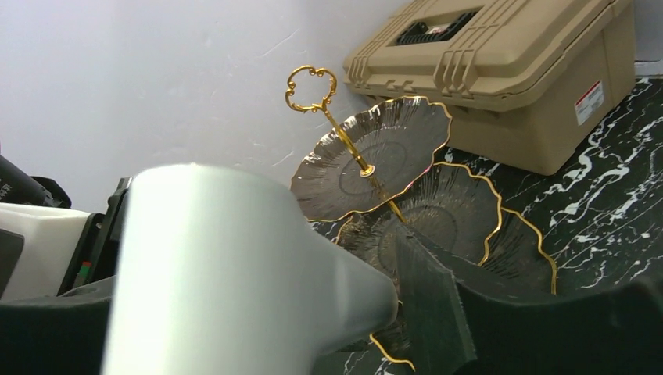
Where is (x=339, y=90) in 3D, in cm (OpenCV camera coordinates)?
(1.7, -22.6, 75.9)

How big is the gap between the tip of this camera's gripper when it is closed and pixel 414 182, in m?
0.131

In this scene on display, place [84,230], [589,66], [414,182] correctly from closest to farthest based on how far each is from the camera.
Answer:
[84,230]
[414,182]
[589,66]

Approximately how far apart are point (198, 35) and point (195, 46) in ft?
0.065

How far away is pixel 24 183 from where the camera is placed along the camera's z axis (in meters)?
0.163

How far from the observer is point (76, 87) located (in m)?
0.567

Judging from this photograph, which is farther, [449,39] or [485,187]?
[449,39]

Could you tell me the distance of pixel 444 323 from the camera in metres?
0.083

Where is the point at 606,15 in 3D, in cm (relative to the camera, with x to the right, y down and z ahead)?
(32.0, -20.5, 39.1)

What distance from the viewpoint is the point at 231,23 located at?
2.083 ft

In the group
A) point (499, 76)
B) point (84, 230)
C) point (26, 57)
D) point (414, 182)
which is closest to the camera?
point (84, 230)

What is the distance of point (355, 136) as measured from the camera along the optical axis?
14.66 inches

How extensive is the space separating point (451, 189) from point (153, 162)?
0.548 metres

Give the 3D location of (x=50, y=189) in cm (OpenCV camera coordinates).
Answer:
(-15.3, -0.1, 18.1)

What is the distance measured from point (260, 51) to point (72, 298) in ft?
2.224

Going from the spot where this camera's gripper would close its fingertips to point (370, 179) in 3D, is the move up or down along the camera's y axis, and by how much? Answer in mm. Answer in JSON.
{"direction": "up", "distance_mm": 29}

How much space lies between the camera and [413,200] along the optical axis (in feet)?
1.429

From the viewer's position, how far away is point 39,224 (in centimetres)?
12.1

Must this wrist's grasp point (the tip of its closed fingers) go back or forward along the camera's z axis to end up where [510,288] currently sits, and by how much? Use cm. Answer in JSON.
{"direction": "back", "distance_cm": 7.3}

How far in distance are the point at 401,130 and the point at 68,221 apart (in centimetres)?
27.6

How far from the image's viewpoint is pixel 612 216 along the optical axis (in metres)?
0.402

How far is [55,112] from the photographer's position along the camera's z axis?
56.5 centimetres

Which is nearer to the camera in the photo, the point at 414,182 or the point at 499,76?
the point at 414,182

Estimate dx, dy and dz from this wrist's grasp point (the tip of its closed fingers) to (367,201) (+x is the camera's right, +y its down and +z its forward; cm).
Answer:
(3.7, -0.9, 13.6)

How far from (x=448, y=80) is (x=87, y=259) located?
43.8 centimetres

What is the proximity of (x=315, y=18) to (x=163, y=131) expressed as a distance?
0.381 m

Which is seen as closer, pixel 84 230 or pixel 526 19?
pixel 84 230
